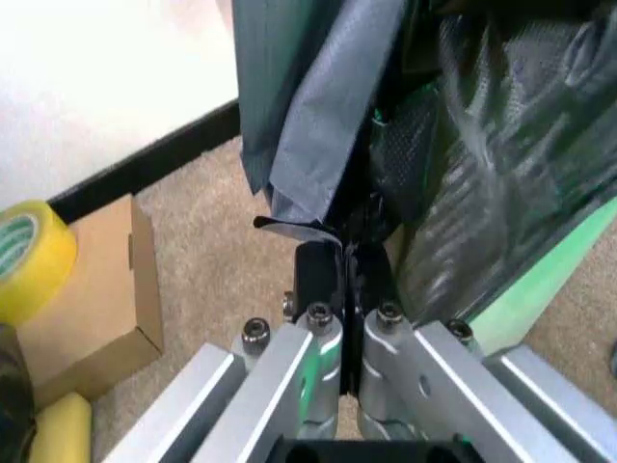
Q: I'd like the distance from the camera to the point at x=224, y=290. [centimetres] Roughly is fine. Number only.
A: 39
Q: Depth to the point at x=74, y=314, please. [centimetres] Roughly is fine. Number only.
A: 34
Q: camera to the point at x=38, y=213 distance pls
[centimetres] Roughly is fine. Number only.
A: 38
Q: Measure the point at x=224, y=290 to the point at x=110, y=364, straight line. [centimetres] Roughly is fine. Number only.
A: 13
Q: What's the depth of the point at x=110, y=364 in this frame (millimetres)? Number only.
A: 334
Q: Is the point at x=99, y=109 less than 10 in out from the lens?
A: no
